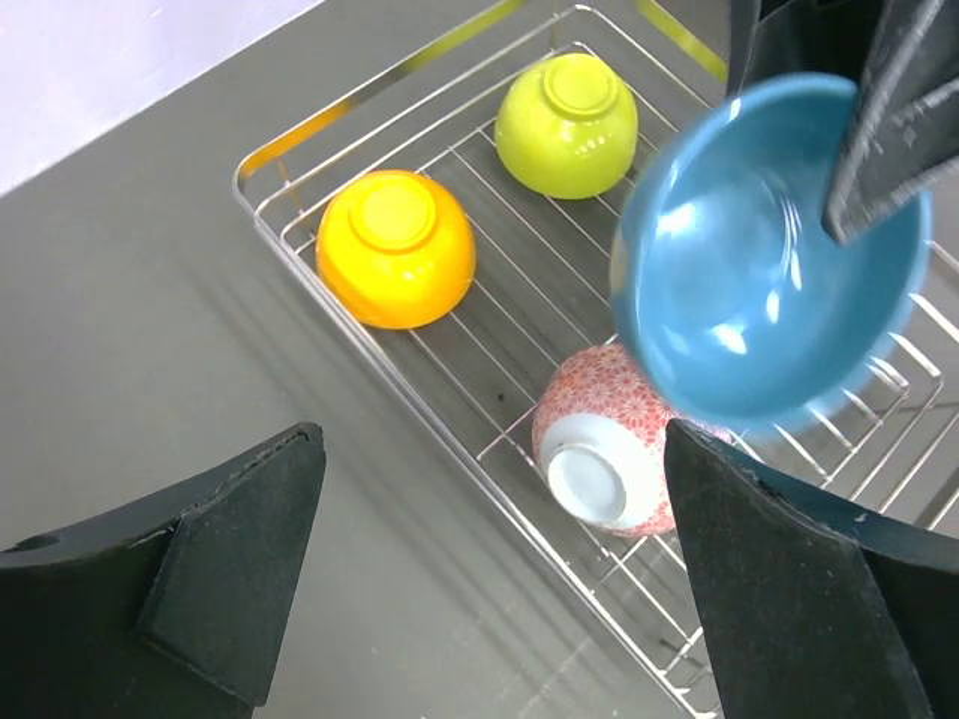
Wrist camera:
The width across the lime-yellow bowl @ column 565, row 123 works out to 108 mm.
The camera is separated from the orange bowl @ column 397, row 247 by 357 mm.
Of the two, the lime-yellow bowl @ column 565, row 123 and the pinkish-red patterned bowl @ column 615, row 457, the farther is the lime-yellow bowl.
